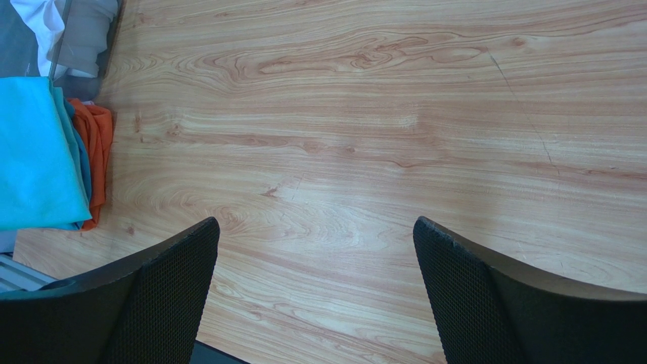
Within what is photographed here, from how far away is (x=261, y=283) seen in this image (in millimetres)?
386

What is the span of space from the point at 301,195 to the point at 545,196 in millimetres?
234

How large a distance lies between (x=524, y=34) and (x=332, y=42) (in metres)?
0.19

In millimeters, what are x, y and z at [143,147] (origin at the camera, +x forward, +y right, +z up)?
(506, -275, 52)

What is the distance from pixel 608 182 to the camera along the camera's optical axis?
25.4 centimetres

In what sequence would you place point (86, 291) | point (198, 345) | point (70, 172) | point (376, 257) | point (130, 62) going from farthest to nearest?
point (130, 62) → point (70, 172) → point (198, 345) → point (376, 257) → point (86, 291)

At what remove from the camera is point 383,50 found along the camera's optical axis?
1.136ft

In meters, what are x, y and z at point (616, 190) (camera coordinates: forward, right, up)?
(0.251, 0.231, -0.007)

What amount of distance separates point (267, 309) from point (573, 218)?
0.32m

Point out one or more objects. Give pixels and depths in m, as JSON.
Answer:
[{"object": "wooden table", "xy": [364, 114], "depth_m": 0.349}]

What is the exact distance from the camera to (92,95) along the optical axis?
571mm

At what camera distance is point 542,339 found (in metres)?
0.06

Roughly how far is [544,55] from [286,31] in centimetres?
27.8

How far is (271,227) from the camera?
1.273 ft

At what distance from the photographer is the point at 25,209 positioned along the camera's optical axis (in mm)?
485

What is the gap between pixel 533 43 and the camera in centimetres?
28.5

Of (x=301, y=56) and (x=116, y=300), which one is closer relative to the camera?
(x=116, y=300)

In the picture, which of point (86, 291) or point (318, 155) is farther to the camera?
point (318, 155)
